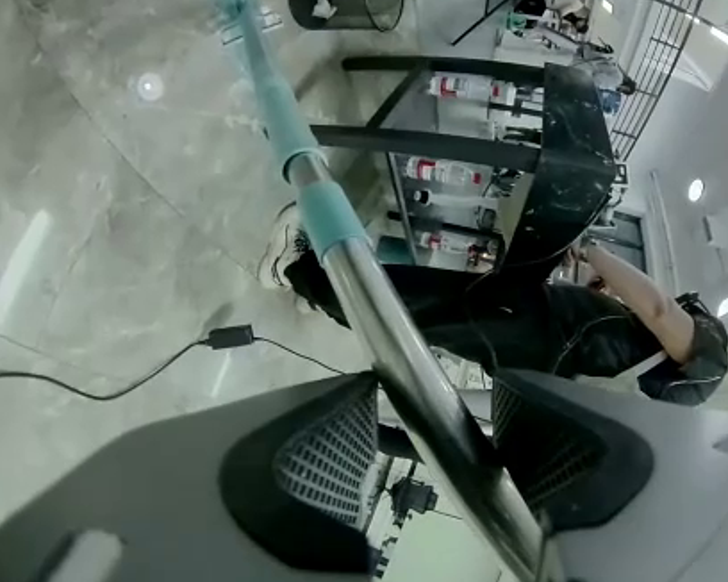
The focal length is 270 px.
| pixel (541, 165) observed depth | 38.4 centimetres |
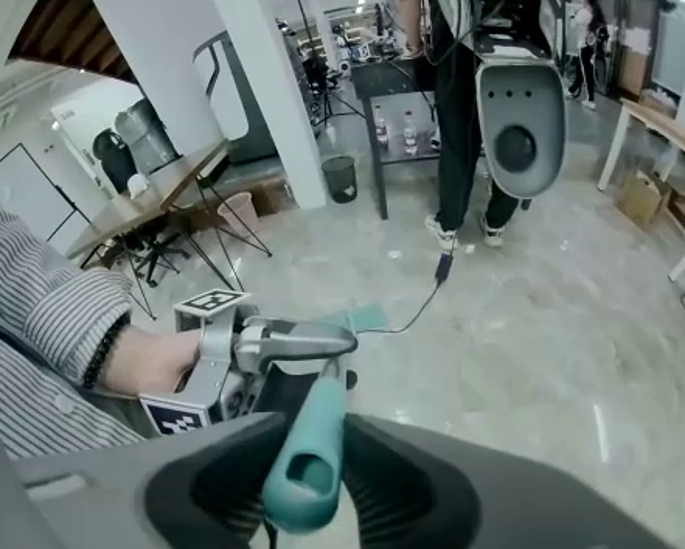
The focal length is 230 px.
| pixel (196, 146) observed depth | 165.2 centimetres |
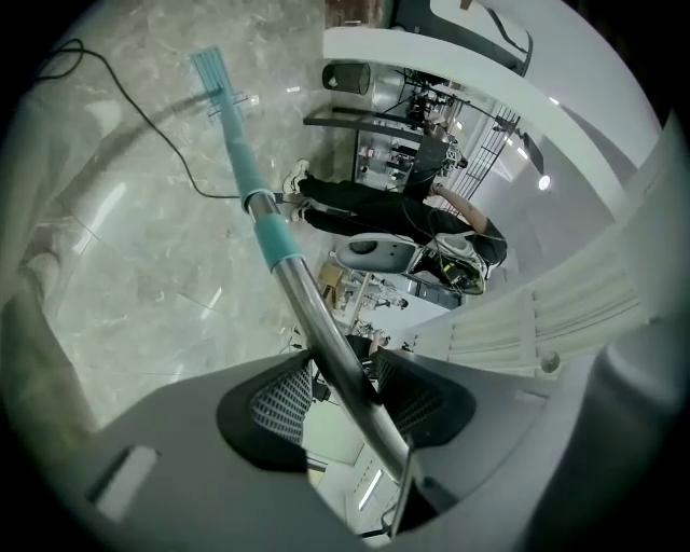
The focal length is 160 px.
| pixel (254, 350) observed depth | 128.9 centimetres |
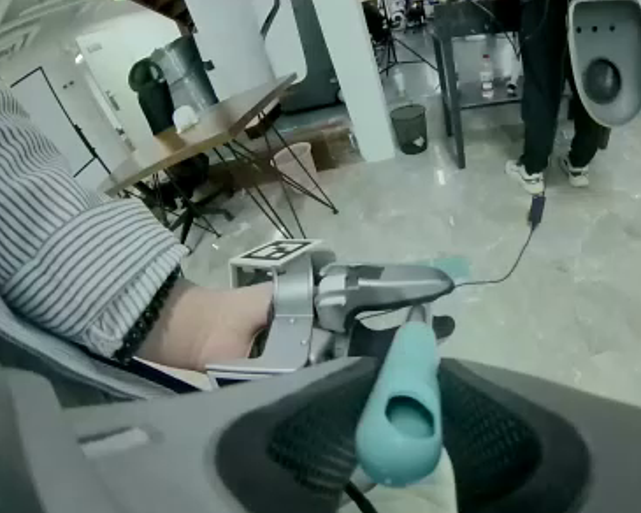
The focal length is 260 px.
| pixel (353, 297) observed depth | 20.2 centimetres |
